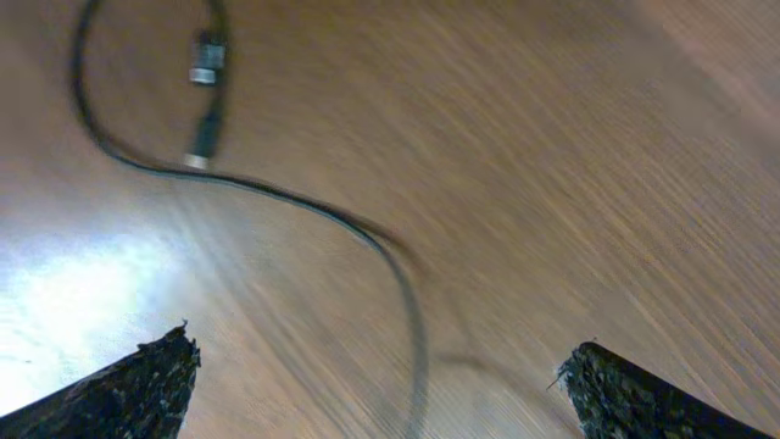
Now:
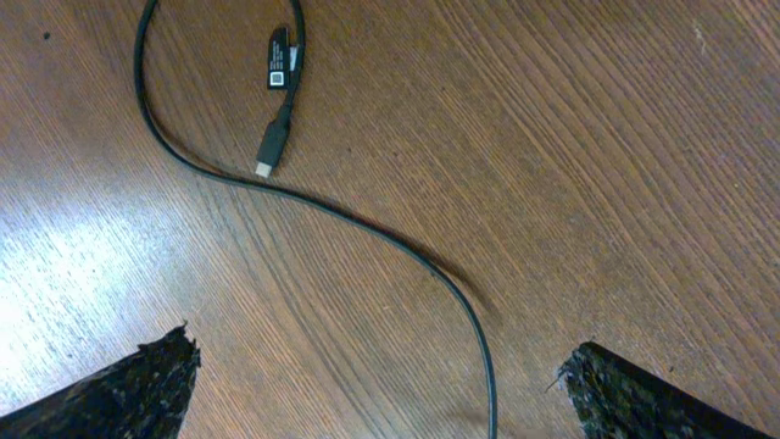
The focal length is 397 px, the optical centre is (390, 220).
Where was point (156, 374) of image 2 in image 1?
on the gripper
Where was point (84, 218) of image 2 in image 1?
[36, 227]
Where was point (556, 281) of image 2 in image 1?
[476, 238]
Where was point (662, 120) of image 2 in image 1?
[557, 76]
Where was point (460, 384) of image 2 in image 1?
[397, 349]
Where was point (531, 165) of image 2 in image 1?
[443, 130]
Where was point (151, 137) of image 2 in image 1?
[94, 143]
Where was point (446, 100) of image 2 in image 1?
[359, 79]
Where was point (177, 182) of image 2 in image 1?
[120, 182]
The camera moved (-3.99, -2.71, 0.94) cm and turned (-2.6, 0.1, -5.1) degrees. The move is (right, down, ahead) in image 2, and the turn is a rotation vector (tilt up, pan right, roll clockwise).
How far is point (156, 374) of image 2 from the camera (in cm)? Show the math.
Same point in image 1: it moves with the camera, so can't triangulate
Estimated depth ≈ 7.8 cm
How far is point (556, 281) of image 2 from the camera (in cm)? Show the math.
Same point in image 1: (476, 238)
Lens distortion: small
With the camera's turn undone = (476, 238) rotated by (2.6, -0.1, 5.1) degrees = (474, 228)
Disparity in x = 474 − 556 = -82 px
Pixels from centre = 474 − 390 = 84 px
Depth = (focal length × move right − pixels from centre × move ahead) / disparity = (397 × (-3.99) − 84 × 0.94) / (-82) = (-1584.03 − 78.96) / (-82) = -1662.99 / (-82) = 20.3 cm
